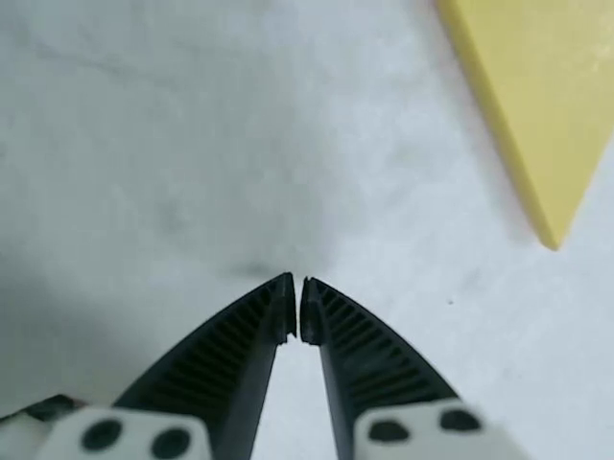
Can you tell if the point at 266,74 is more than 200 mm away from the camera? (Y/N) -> N
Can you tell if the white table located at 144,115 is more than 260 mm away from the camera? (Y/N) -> N
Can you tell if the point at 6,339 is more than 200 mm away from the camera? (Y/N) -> N
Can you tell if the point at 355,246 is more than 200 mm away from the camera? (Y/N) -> N
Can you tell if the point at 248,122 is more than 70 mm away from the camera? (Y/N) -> Y
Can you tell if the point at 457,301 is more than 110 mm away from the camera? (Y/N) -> Y
